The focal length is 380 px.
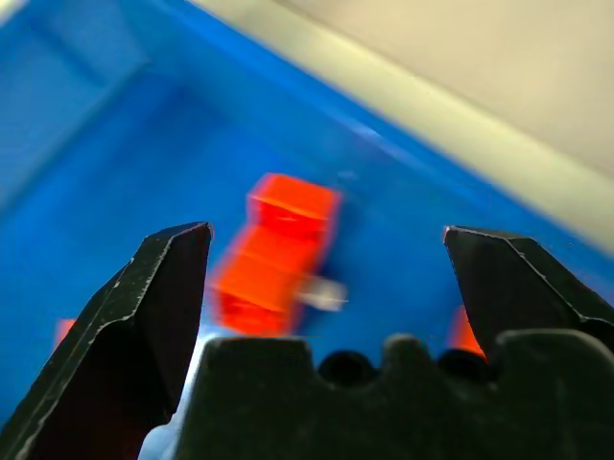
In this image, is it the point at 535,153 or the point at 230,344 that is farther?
the point at 535,153

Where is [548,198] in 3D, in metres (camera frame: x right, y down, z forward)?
(0.120, -0.015, 0.183)

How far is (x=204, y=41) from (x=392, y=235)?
121 millimetres

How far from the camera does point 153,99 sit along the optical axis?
22.0 centimetres

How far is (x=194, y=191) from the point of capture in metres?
0.200

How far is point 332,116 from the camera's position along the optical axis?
0.148 meters

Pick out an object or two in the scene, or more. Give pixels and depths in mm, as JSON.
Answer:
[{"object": "pale stub", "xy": [324, 295], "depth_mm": 170}]

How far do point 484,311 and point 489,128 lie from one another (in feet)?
0.475

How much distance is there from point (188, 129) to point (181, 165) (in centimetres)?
2.2

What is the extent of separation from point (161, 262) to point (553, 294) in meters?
0.069

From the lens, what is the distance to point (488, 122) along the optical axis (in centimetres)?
19.7

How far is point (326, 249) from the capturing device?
18.2 centimetres

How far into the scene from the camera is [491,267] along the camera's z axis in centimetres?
8.0

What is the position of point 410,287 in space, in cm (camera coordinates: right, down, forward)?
(4.9, 2.6, 17.3)

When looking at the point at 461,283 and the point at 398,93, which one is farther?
the point at 398,93

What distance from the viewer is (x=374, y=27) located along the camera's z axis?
22.0cm

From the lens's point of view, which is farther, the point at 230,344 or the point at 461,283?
the point at 461,283

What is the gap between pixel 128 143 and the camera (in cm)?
21.3
